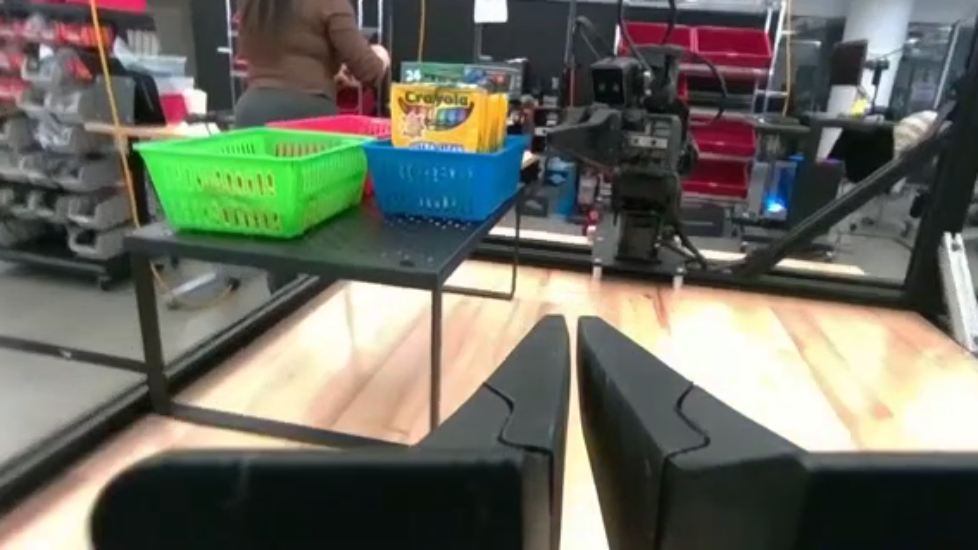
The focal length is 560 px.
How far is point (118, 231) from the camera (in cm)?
255.7
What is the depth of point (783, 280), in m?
0.74
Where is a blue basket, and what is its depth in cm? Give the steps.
Position in the image: (433, 183)
Endpoints: (447, 153), (449, 218)
Span in pixels = sqrt((449 - 447)^2 + (218 - 153)^2) = 65 px
Actual span ≈ 5.4 cm
Distance from the camera = focal length * actual span / span in pixels = 560 * 5.4 / 65 = 46.5 cm
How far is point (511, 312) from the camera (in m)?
0.62
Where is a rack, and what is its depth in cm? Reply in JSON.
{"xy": [739, 47], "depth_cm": 391.7}
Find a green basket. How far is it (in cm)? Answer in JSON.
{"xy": [249, 181], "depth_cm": 35.6}
